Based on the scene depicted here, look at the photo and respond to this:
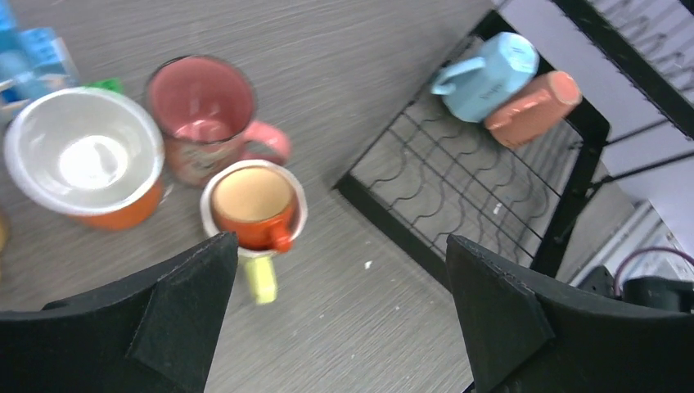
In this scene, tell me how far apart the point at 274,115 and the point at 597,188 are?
448mm

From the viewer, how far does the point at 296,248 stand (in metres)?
0.407

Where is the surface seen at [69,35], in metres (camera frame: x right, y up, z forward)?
(-0.308, 0.182, 0.389)

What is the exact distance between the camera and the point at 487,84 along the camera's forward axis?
461 mm

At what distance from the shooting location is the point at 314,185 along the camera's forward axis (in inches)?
17.24

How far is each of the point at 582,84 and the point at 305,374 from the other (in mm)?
682

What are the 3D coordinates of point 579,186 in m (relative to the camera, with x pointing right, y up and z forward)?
(0.349, 0.019, 0.526)

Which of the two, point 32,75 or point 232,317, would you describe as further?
point 232,317

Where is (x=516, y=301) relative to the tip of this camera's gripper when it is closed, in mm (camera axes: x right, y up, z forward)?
(45, -8, -62)

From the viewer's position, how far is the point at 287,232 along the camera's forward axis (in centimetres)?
26.7

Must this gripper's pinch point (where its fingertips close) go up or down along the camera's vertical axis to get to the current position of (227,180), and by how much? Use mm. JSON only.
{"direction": "up", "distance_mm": 33}

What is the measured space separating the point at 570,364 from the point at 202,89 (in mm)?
326

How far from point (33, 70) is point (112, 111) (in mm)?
88

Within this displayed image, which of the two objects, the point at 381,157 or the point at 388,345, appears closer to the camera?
the point at 388,345

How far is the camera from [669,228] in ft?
2.145

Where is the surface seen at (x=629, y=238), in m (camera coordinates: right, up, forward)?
(0.494, -0.069, 0.610)

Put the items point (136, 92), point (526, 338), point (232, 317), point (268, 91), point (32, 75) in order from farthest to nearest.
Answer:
point (268, 91) > point (136, 92) > point (232, 317) > point (32, 75) > point (526, 338)

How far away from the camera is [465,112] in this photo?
50.7 centimetres

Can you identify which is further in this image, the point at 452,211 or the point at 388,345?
the point at 452,211

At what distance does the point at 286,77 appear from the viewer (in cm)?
47.0

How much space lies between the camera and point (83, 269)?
0.330 m

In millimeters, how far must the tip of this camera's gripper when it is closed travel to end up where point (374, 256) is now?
295

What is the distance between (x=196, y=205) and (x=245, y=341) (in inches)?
5.99

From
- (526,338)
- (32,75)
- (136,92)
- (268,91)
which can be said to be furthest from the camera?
(268,91)

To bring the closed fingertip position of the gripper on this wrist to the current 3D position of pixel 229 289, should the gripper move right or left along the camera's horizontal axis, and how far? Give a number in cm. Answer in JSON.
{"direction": "left", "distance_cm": 4.5}

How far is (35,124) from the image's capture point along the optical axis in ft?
0.709

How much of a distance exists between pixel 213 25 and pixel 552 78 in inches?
17.64
